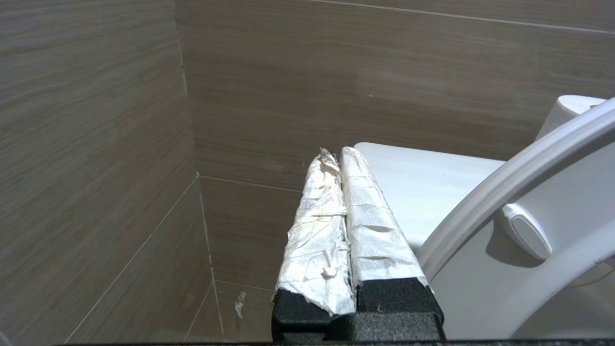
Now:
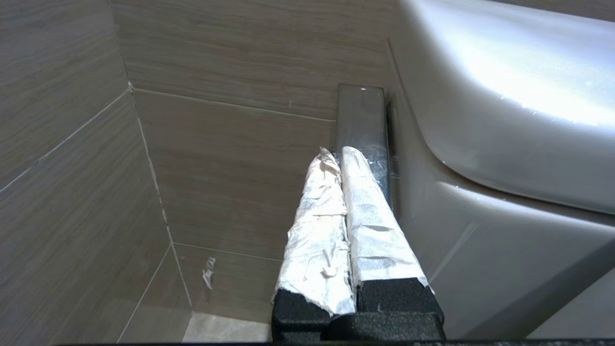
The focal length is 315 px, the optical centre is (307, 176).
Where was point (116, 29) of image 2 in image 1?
[194, 144]
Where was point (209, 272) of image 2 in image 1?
[240, 304]
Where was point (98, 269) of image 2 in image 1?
[173, 296]
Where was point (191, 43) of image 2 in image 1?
[238, 151]
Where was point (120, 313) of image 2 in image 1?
[181, 330]
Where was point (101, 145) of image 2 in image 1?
[181, 215]
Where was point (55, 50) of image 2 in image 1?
[168, 166]
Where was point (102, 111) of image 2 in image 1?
[183, 194]
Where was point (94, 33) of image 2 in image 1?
[184, 150]
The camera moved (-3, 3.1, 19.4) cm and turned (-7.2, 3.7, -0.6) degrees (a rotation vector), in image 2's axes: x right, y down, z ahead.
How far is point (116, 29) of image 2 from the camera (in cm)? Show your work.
Same point in image 1: (194, 144)
Lens distortion: small
Without the rotation = (194, 144) rotated by (7.2, -3.7, 0.6) degrees = (168, 101)
Parallax in y = 101 − 29 = 72 px
Pixels from centre = 101 − 176 = -75 px
Depth = (focal length × move down − pixels from centre × move ahead) / parallax = (315 × 3.1 − (-75) × 19.4) / 72 = (976.5 − (-1455)) / 72 = 2431.5 / 72 = 33.8 cm
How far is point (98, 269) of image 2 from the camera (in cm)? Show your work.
Same point in image 1: (173, 296)
Lens distortion: small
Without the rotation = (173, 296) rotated by (7.2, -3.7, 0.6) degrees = (153, 254)
Parallax in x = 153 − 98 = 55 px
Pixels from centre = 153 − 307 = -154 px
Depth = (focal length × move right − pixels from centre × move ahead) / parallax = (315 × (-3) − (-154) × 19.4) / 55 = (-945 − (-2987.6)) / 55 = 2042.6 / 55 = 37.1 cm
